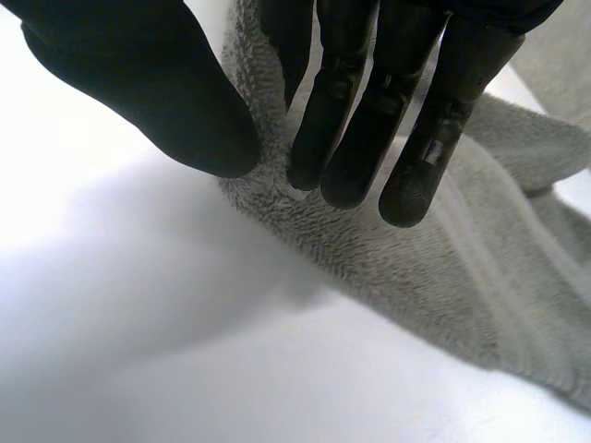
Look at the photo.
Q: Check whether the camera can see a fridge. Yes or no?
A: No.
